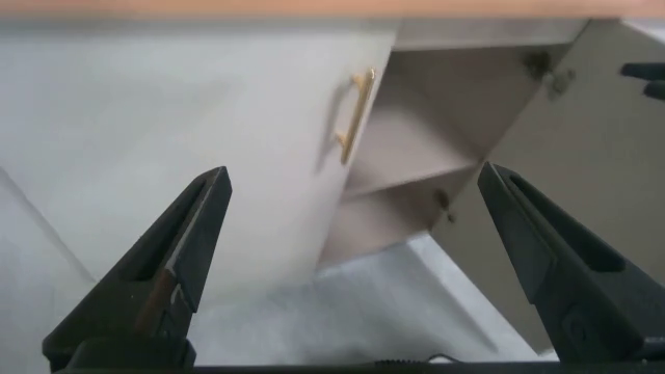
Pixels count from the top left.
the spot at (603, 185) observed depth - 57.3 centimetres
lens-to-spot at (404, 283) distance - 95.8 centimetres
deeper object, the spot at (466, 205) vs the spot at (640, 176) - The spot at (466, 205)
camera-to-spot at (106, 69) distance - 24.2 centimetres
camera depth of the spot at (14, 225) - 31.4 centimetres
